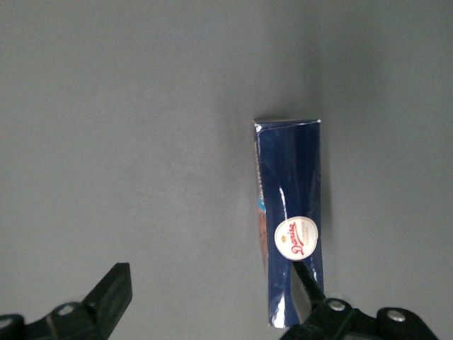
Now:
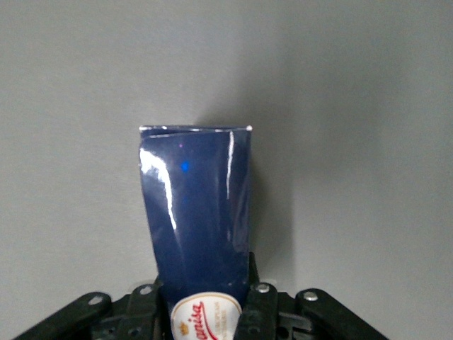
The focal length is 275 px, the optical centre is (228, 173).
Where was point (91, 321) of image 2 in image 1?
on the gripper
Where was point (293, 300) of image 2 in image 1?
on the gripper
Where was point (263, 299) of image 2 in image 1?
on the gripper
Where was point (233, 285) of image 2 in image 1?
moved
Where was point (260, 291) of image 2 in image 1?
on the gripper
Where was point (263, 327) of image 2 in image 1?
on the gripper
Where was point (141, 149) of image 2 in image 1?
moved
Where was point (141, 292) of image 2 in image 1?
on the gripper
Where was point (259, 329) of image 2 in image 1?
on the gripper
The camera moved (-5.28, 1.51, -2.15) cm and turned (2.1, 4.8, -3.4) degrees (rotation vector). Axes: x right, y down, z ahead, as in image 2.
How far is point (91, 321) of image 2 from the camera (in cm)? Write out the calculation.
In image 1: it moves with the camera, so can't triangulate
Depth ≈ 10.1 cm
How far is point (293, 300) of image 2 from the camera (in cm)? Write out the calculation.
In image 1: it moves with the camera, so can't triangulate
Depth ≈ 11.2 cm
